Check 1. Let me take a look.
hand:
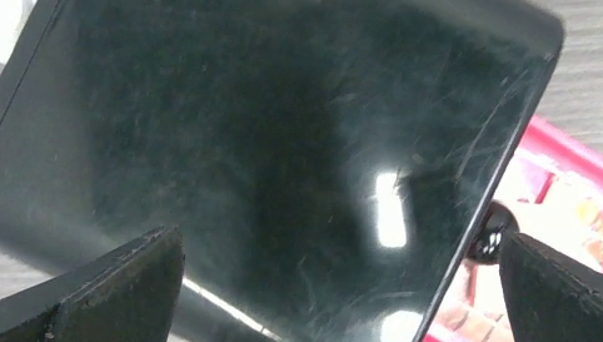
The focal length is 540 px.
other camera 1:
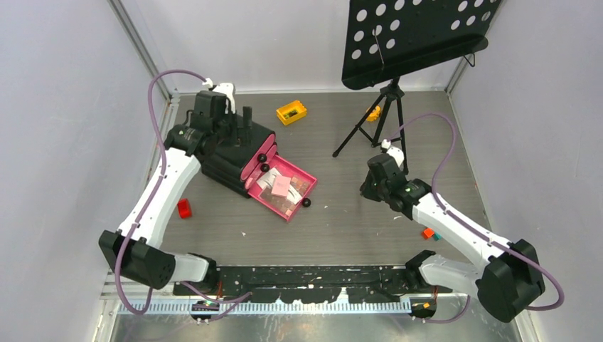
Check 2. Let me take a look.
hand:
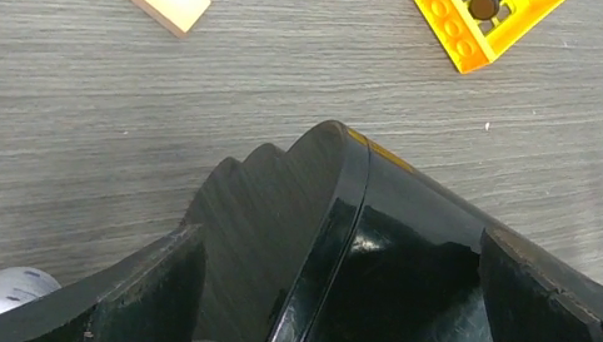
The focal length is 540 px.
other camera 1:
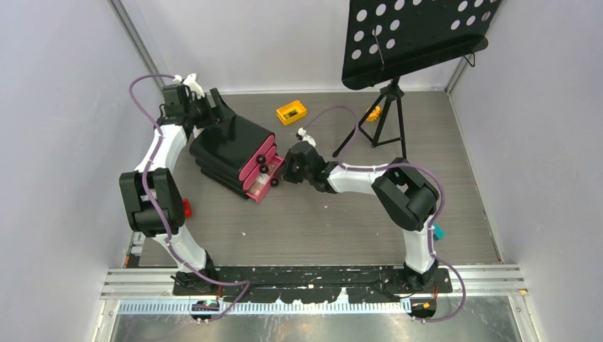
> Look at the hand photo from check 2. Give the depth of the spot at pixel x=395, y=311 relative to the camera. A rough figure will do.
The depth is 133 mm.
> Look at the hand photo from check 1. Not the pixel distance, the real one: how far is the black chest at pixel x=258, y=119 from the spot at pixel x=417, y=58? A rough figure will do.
Roughly 65 mm in a straight line.
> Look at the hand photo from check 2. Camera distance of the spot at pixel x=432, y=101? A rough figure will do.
About 367 mm.
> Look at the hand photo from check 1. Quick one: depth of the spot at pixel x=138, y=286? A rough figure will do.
Around 120 mm.
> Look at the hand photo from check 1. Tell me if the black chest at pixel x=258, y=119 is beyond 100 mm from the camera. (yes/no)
Yes
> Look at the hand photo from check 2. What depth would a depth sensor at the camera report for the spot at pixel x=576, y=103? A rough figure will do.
Close to 421 mm.
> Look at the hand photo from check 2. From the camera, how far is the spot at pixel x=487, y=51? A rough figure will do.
About 347 mm.
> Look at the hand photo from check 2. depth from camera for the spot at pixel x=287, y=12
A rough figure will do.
331 mm or so.
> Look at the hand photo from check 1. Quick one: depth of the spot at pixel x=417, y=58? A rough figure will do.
It's roughly 205 mm from the lens.
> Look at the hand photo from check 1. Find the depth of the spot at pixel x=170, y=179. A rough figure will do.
The spot at pixel x=170, y=179 sits about 210 mm away.
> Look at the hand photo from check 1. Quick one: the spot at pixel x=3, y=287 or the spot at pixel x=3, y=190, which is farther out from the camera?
I'd go with the spot at pixel x=3, y=287.
